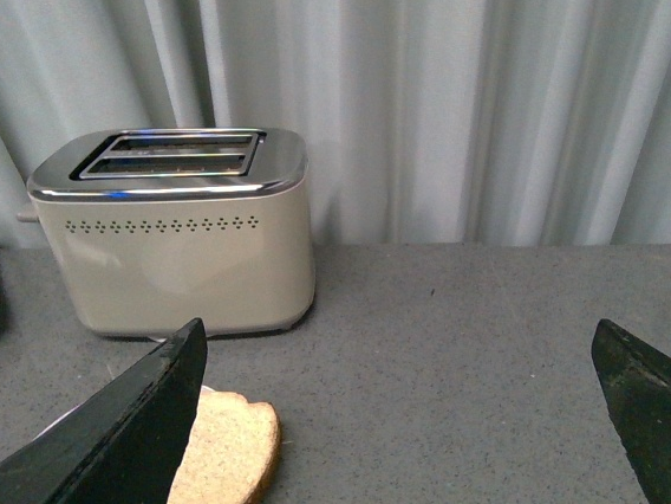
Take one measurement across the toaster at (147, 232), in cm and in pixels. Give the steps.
True size ≈ 23.5 cm
Opposite edges: (48, 236), (309, 228)
Size in the image = √((309 − 48)² + (236 − 228)²) = 261 px
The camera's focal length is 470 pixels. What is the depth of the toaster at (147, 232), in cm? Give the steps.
Distance from the camera = focal length × true size / size in the image = 470 × 23.5 / 261 = 42.3 cm
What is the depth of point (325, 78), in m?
0.567
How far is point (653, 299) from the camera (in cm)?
54.2
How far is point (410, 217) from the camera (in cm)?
67.2
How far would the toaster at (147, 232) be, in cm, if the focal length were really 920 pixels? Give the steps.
Distance from the camera = focal length × true size / size in the image = 920 × 23.5 / 261 = 82.8 cm
